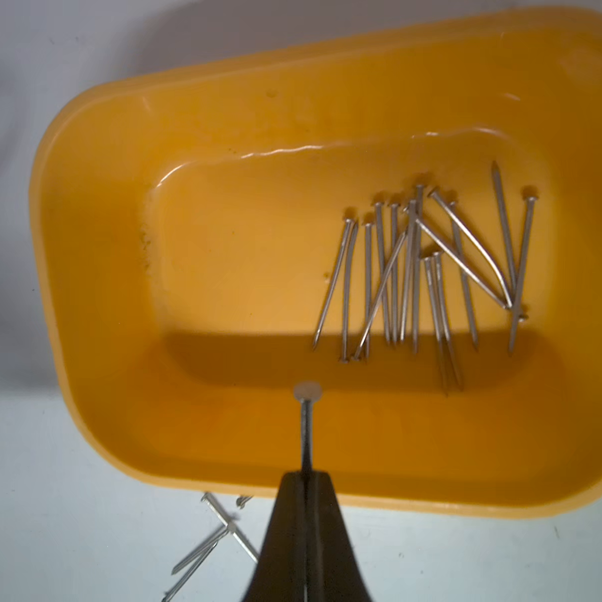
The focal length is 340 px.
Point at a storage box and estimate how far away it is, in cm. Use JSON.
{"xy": [187, 427], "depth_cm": 18.6}
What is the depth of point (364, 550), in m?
0.215
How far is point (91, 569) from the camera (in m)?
0.263
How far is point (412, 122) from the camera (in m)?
0.161
